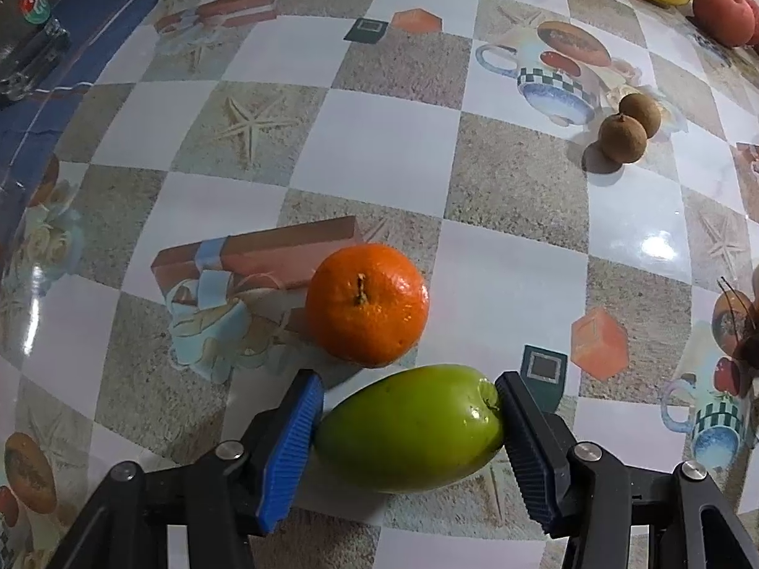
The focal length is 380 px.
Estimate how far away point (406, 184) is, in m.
0.16
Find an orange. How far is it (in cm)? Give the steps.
Pixel: (367, 311)
Edges: (308, 283), (426, 322)
Size in the image = sqrt((426 - 308)**2 + (322 - 283)**2) = 124 px
Actual size ~ 3.9 cm
Depth = focal length * actual size / size in the image = 380 * 3.9 / 124 = 12.0 cm
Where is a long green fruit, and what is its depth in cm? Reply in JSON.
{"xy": [410, 435], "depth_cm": 9.3}
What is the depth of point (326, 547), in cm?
11.6
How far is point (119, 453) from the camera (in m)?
0.12
